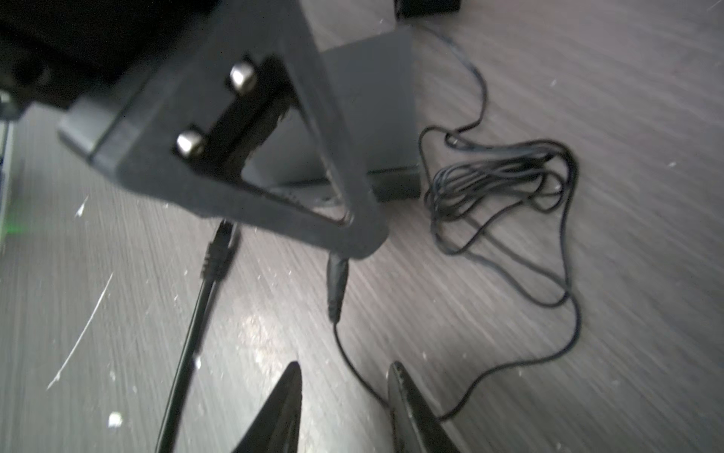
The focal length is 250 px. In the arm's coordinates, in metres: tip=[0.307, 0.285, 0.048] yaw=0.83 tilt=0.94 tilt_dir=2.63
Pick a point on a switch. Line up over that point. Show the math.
Switch: pixel (372, 98)
Where the gripper would land: (365, 368)
Error right in the image ~ 0.016 m
Error up in the image ~ 0.132 m
Image right, in the arm's axes = (cos(yaw), sin(yaw)) = (cos(0.83), sin(0.83)) = (0.675, 0.738)
Image up, in the arm's axes = (-sin(yaw), cos(yaw)) = (-0.738, 0.675)
Move = error right * image right + error up * image up = 0.016 * (0.675, 0.738) + 0.132 * (-0.738, 0.675) = (-0.087, 0.101) m
Goal = tip + move = (0.307, 0.285) + (-0.087, 0.101) = (0.220, 0.386) m
Length of the move = sqrt((-0.087)**2 + 0.101**2) = 0.133 m
Lined up already (within 0.02 m)? 0.133 >= 0.02, so no
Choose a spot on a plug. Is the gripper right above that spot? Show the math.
Plug: pixel (336, 280)
Where the gripper would land: (365, 368)
Error right in the image ~ 0.000 m
Error up in the image ~ 0.030 m
Image right, in the arm's axes = (cos(yaw), sin(yaw)) = (cos(0.83), sin(0.83)) = (0.675, 0.738)
Image up, in the arm's axes = (-sin(yaw), cos(yaw)) = (-0.738, 0.675)
Move = error right * image right + error up * image up = 0.000 * (0.675, 0.738) + 0.030 * (-0.738, 0.675) = (-0.022, 0.020) m
Goal = tip + move = (0.307, 0.285) + (-0.022, 0.020) = (0.285, 0.305) m
Length of the move = sqrt((-0.022)**2 + 0.020**2) = 0.030 m
Lined up (within 0.02 m)? 0.030 >= 0.02, so no
